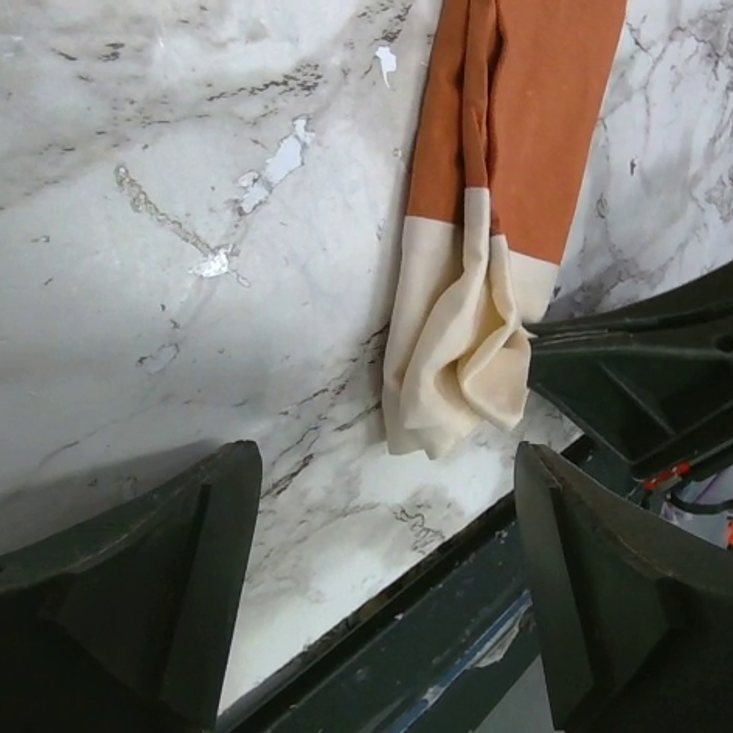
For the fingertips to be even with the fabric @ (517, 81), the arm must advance 106 mm.
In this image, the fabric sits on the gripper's right.
